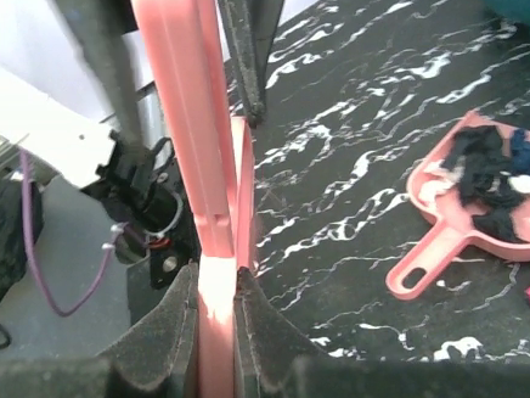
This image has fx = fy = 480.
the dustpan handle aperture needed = 29 mm.
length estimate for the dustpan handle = 74 mm.
